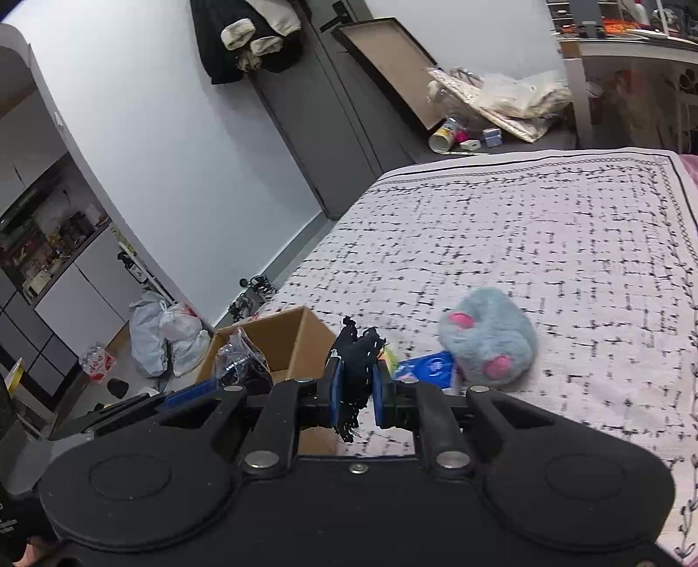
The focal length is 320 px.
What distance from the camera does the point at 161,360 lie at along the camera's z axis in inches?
51.96

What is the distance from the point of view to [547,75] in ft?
2.14

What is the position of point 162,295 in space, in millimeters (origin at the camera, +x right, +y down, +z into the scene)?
(-1006, 36, 1458)

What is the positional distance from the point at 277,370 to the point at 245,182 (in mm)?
1294

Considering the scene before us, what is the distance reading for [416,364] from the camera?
320 millimetres

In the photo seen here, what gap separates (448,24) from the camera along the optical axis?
0.80m

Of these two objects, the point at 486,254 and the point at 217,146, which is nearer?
the point at 486,254

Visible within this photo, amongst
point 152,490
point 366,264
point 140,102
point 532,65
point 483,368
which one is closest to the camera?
point 152,490

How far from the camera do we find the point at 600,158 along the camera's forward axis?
43.5 cm

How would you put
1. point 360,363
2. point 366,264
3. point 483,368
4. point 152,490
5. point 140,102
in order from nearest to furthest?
point 152,490 → point 360,363 → point 483,368 → point 366,264 → point 140,102

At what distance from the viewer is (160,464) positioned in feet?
0.15

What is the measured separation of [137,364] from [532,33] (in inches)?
85.62

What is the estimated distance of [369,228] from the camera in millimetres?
608

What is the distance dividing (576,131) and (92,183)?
68.86 inches

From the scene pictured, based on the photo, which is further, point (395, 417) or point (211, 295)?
point (211, 295)

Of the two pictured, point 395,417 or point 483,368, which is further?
point 483,368

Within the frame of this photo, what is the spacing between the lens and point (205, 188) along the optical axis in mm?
1317

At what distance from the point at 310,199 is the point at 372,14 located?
43.04 inches

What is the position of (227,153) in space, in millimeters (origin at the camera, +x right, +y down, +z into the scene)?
(-624, -643, 1370)

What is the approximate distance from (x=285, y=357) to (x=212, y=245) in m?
1.17

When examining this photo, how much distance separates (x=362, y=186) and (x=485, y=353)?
58.01 inches

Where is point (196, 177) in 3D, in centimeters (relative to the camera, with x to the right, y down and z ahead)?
(-72.9, -49.7, 127.4)

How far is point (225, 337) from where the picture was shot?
40.4 cm
